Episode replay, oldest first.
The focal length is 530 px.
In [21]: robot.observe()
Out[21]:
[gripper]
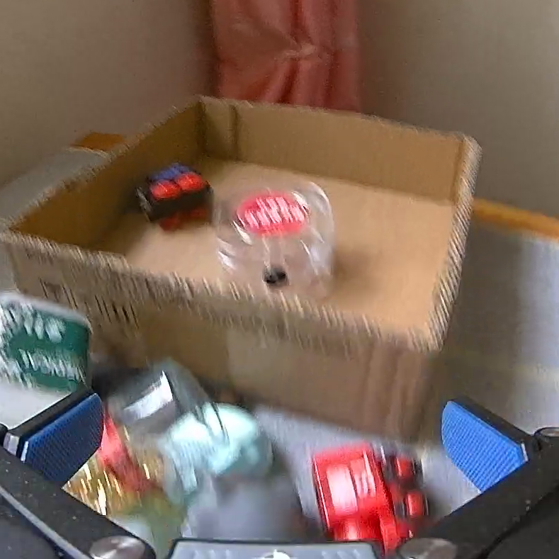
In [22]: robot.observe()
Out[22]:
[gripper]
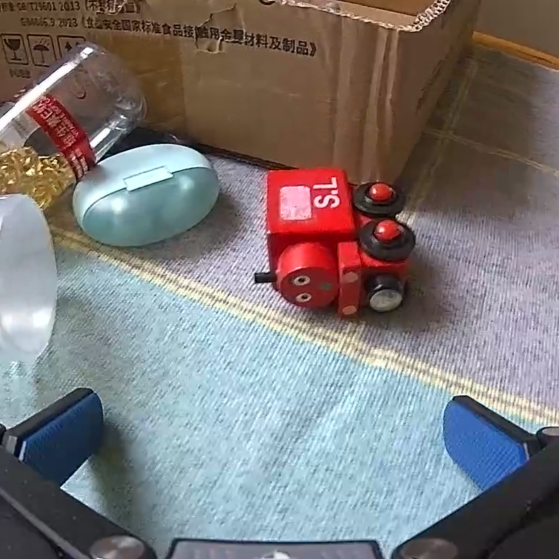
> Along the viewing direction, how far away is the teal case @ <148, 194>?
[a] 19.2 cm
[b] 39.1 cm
[a]
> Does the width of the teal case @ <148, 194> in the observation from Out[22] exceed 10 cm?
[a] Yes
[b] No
[b]
